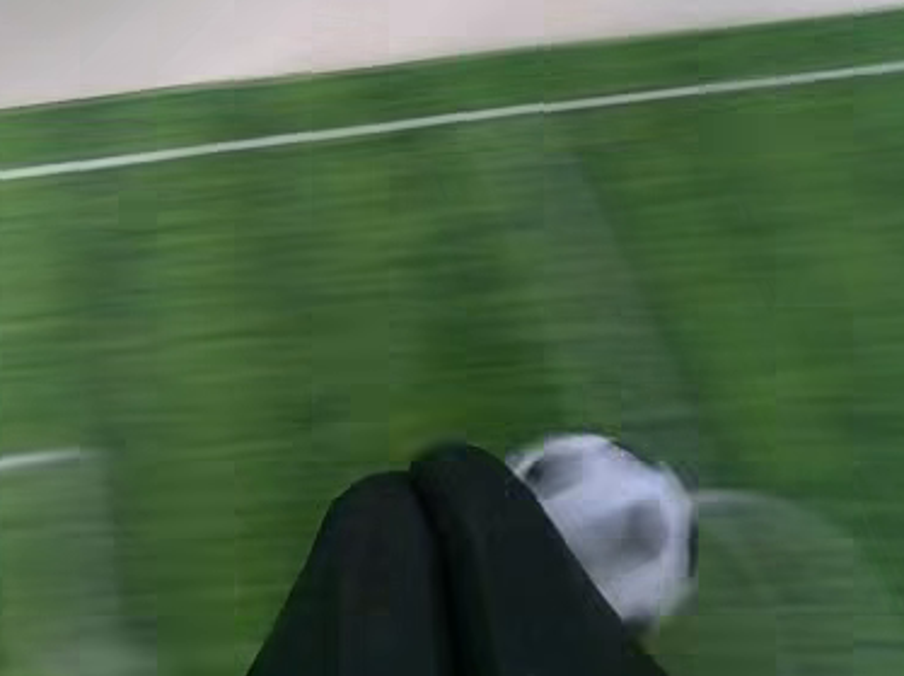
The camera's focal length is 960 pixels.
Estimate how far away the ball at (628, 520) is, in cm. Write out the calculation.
Real span ≈ 2.6 cm
Edges: (568, 436), (685, 599)
Span in pixels = √((685 − 568)² + (599 − 436)²) = 201 px
Depth = focal length × real span / span in pixels = 960 × 2.6 / 201 = 12.4 cm
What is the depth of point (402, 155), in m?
0.153
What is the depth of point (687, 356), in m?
0.136
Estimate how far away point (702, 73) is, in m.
0.164
